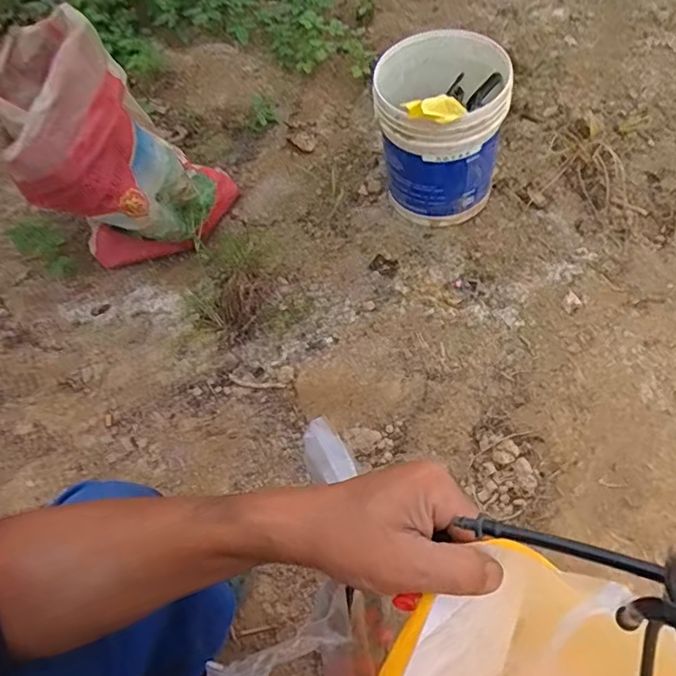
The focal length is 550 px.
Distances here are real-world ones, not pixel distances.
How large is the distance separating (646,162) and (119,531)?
1328 millimetres

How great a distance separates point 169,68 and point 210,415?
2.858 feet

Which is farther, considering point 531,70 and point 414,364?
point 531,70

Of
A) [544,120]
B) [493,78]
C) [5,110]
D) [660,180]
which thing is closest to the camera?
[5,110]

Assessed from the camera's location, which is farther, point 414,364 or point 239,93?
point 239,93

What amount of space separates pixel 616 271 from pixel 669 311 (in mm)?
134

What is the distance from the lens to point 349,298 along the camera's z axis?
1.101 meters

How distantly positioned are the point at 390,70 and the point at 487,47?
18.4 centimetres

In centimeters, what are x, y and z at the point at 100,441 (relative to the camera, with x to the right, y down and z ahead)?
(-41.4, 18.3, 97.9)

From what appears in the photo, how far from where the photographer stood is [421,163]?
1.037 m

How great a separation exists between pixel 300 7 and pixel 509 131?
2.038 feet

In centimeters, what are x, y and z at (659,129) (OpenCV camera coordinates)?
(75.2, -48.5, 127.7)

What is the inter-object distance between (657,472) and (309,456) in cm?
71.1

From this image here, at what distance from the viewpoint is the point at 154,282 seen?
1141 millimetres

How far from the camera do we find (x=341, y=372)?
1015mm

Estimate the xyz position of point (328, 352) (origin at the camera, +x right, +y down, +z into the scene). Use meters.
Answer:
(-0.017, 0.028, 1.044)

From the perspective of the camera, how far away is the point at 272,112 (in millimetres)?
1342

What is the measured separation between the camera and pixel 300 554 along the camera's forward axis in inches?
11.66

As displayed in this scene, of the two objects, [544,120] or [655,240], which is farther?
[544,120]

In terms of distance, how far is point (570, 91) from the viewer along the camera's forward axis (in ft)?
4.606

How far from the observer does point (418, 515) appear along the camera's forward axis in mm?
287

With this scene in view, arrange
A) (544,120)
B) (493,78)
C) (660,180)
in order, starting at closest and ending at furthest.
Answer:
(493,78), (660,180), (544,120)

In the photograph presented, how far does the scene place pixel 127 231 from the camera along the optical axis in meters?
1.088
